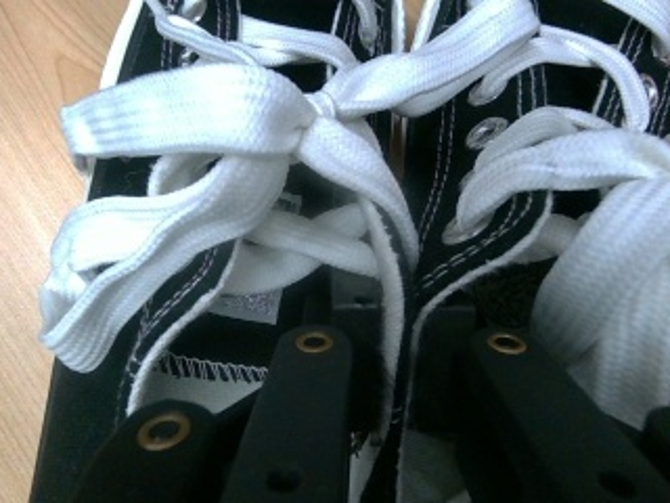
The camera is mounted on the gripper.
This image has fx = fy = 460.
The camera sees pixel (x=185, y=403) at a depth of 6 cm.
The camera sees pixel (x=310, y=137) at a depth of 8 cm.
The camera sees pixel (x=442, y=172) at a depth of 11 cm.
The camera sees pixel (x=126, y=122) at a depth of 8 cm.
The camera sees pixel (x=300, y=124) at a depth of 8 cm.
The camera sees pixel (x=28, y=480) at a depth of 16 cm.
